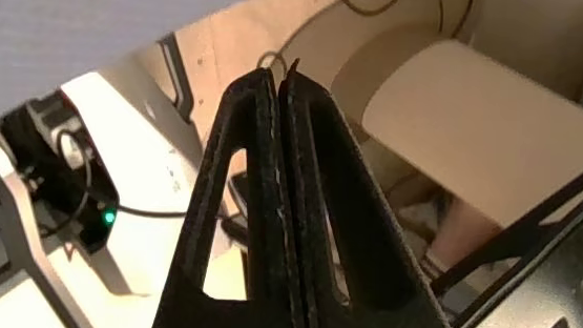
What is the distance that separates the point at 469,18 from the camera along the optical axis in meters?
1.380

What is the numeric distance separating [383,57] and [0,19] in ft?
3.714

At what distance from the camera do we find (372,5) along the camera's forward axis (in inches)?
49.12

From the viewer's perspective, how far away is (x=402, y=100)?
124.0cm

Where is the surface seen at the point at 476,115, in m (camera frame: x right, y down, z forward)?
(0.304, -0.084, 1.182)

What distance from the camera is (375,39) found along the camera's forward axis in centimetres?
128.6

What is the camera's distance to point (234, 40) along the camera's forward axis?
3.503 feet

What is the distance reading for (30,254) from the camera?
2.281ft

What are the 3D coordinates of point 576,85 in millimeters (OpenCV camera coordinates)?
(490, -139, 1245)

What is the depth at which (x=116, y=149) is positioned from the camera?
2.353 feet

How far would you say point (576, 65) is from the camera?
1.231 meters

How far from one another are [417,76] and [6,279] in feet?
2.678

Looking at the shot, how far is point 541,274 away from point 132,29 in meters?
0.247

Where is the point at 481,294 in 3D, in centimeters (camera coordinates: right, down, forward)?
(9.3, 6.4, 36.0)

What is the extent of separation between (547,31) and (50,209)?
936 mm

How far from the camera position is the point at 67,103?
664 mm
